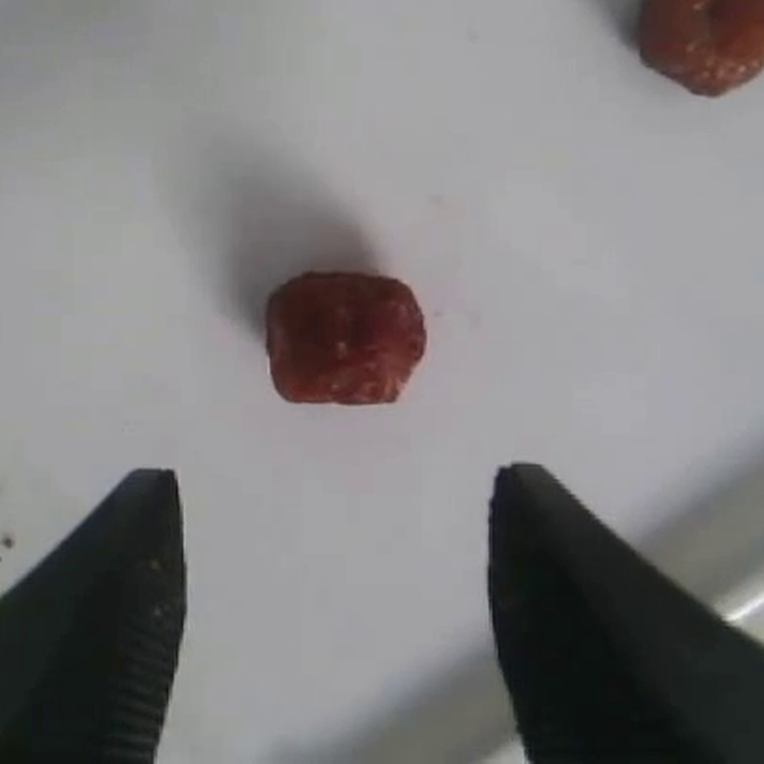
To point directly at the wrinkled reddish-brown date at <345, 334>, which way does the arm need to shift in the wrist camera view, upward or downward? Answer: Up
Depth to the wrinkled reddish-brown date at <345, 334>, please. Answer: About 15.6 cm
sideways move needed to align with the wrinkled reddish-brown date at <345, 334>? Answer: Right 0.2 cm
